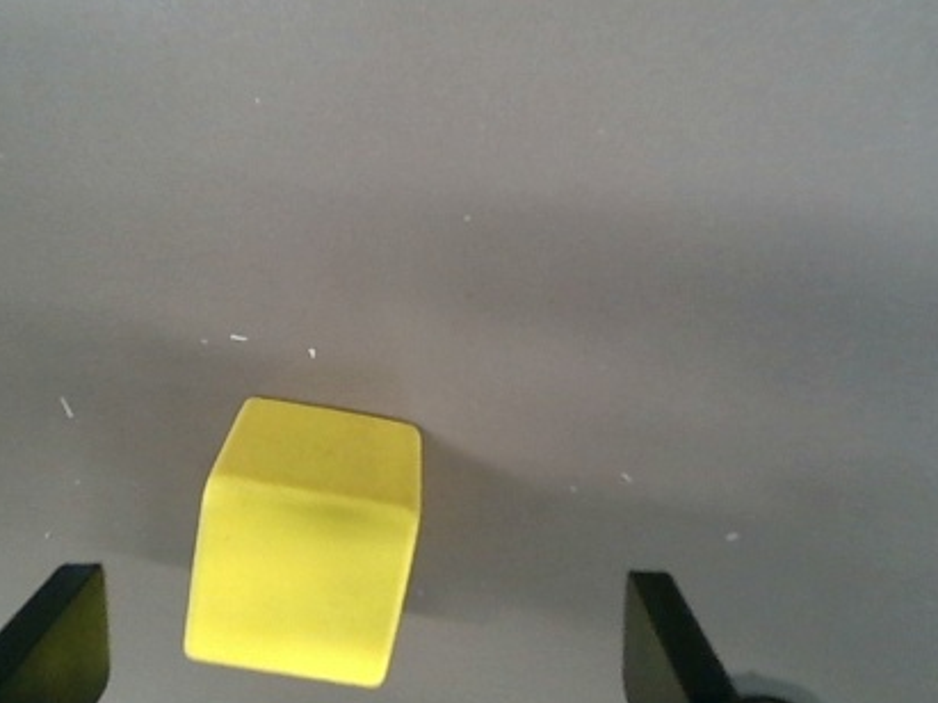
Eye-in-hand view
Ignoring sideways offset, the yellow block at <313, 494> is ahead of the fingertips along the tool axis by 42 mm.
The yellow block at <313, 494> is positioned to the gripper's left.
